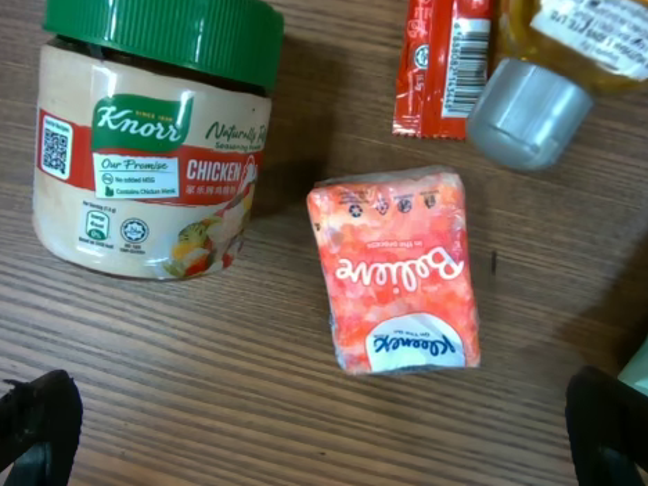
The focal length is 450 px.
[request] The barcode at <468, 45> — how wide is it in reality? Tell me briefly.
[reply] The barcode at <468, 45> has a width of 1.3 centimeters.
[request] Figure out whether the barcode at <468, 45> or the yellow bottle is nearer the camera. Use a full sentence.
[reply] In this photo, of the yellow bottle and the barcode at <468, 45>, the one closer to the camera is the yellow bottle.
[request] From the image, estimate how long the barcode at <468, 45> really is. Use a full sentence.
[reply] The longest measurement of the barcode at <468, 45> is around 3.2 centimeters.
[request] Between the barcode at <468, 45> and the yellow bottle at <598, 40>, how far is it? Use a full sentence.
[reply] The direct distance between the yellow bottle at <598, 40> and the barcode at <468, 45> works out to 4.4 centimeters.
